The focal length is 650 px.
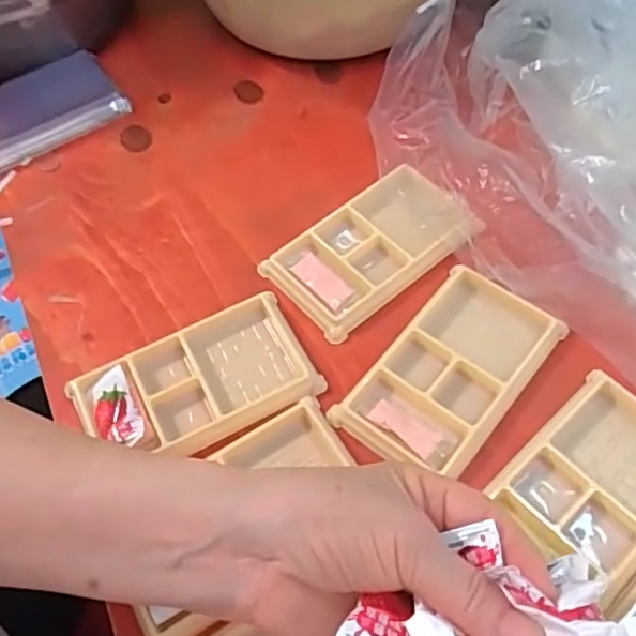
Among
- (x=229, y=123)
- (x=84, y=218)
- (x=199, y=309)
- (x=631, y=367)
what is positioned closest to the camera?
(x=631, y=367)

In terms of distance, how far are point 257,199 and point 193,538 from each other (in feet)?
0.894

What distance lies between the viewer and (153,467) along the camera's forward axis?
27.4cm

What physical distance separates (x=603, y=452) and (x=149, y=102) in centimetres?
42.4

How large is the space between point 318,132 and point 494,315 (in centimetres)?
20.5

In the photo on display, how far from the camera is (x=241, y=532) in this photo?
0.826ft

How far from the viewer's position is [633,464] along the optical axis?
35.6 centimetres

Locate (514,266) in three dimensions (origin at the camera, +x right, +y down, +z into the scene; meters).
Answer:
(0.121, -0.032, 0.400)

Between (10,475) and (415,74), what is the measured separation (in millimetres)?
384

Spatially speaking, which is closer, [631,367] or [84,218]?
[631,367]

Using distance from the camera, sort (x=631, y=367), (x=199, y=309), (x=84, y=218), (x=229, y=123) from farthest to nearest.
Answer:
1. (x=229, y=123)
2. (x=84, y=218)
3. (x=199, y=309)
4. (x=631, y=367)

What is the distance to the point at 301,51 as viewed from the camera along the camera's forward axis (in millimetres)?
536

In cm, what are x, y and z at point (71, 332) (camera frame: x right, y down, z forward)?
(-15.9, 0.9, 41.8)

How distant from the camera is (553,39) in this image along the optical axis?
1.385 feet

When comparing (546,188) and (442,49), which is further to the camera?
(442,49)

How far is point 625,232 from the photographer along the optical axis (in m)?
0.405

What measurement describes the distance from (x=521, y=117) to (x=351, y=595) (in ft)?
1.045

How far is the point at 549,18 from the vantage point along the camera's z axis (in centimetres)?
42.5

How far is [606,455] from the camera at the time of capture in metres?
0.359

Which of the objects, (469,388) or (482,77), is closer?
(469,388)

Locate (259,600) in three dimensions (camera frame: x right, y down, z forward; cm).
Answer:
(-2.3, 11.0, 25.3)

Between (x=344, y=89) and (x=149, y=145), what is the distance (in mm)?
166

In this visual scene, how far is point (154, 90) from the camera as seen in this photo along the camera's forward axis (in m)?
0.539
